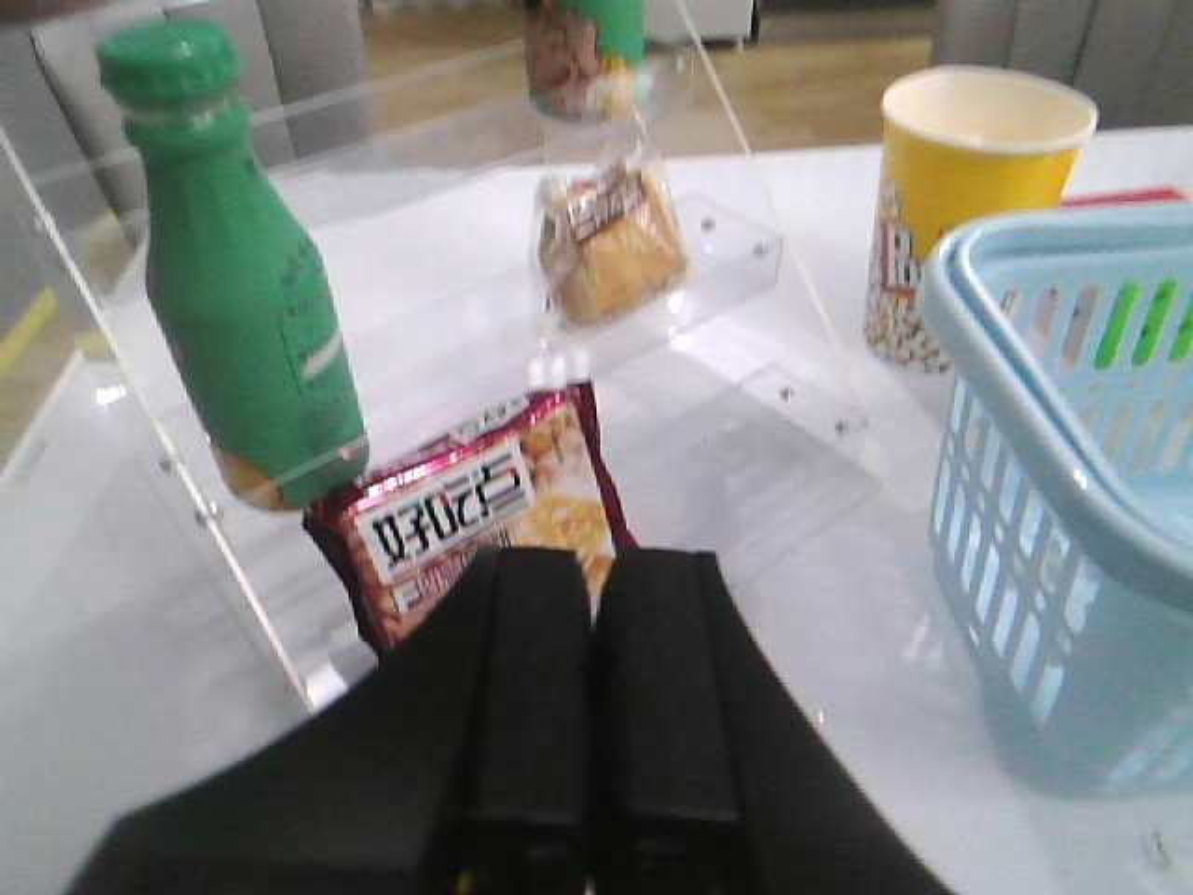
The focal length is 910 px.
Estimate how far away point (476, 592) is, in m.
0.102
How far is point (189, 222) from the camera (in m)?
0.323
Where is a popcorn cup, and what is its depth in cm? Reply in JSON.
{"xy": [979, 140], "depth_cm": 52.5}
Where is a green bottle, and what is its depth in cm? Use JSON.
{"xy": [237, 289], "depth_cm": 33.3}
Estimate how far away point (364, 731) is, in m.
0.074
